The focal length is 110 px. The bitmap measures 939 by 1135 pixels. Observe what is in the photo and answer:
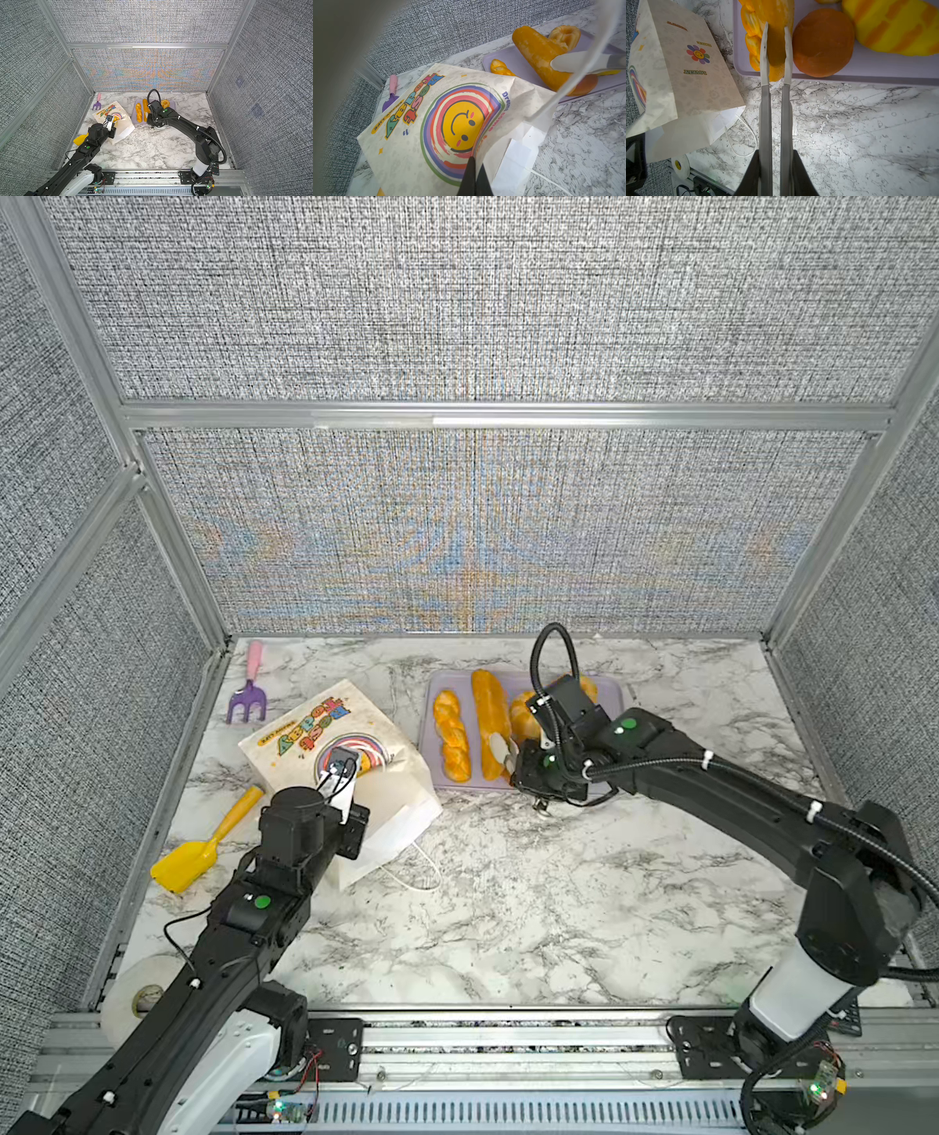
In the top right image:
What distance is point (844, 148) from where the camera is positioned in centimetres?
19.9

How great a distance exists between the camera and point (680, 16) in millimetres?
231

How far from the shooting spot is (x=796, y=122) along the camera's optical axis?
0.23 meters

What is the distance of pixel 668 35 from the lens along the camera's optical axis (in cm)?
18.9

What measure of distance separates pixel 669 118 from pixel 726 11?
0.26m

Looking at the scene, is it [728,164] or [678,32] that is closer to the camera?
[678,32]

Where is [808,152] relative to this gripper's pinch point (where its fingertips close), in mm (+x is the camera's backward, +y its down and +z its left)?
(-134, 64, -64)

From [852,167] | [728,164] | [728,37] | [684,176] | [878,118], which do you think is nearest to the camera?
[878,118]

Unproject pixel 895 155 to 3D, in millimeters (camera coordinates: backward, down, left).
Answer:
(-170, 88, -183)

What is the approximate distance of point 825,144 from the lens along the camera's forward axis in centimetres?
21.2

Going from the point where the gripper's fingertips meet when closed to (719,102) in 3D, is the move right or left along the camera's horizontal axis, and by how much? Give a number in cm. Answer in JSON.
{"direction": "left", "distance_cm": 10.6}

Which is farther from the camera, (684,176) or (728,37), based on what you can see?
(684,176)

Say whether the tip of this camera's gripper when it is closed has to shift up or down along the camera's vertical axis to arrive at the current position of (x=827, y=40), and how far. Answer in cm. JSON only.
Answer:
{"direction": "up", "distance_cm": 11.7}

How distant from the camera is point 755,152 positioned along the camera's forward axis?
0.08 m

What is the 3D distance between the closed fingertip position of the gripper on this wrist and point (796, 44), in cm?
14.5

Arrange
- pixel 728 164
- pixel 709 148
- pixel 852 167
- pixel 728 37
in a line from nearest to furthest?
1. pixel 852 167
2. pixel 728 37
3. pixel 728 164
4. pixel 709 148

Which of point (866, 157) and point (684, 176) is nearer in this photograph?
point (866, 157)

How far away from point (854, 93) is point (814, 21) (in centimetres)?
12.5

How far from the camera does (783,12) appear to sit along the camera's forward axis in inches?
4.88

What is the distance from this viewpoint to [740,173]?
32.0 centimetres

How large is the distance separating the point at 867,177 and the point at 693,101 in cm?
31.2

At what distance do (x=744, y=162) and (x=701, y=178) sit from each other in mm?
246

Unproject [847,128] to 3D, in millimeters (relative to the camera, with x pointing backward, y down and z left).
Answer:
(-193, 56, -123)

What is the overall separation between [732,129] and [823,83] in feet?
0.87

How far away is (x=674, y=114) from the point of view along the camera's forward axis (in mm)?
145

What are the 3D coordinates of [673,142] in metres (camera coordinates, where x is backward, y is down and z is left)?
(-0.250, 0.104, 0.238)

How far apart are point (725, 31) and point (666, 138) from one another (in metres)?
0.27
